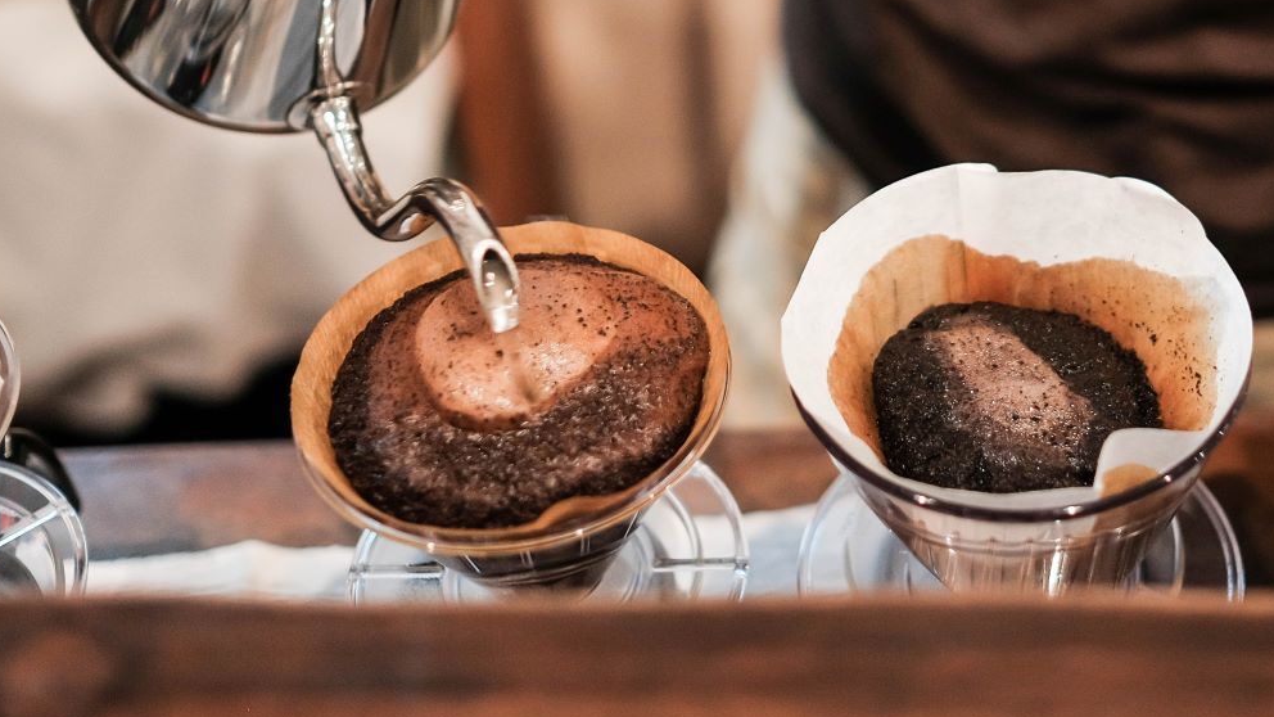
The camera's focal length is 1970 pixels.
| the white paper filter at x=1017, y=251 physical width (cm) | 11.9 |
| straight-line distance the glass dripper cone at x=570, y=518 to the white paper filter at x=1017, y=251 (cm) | 14.6 |
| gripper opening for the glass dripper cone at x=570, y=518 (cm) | 10.5 |
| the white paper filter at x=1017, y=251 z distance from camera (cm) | 53.8 |
